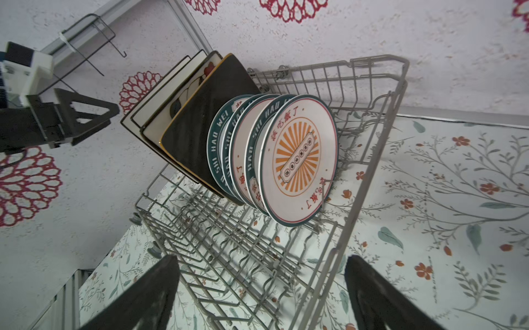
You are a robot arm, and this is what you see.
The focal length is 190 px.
- closest to fingertips between the plate at x=298, y=161 and the dish rack at x=252, y=280: The plate
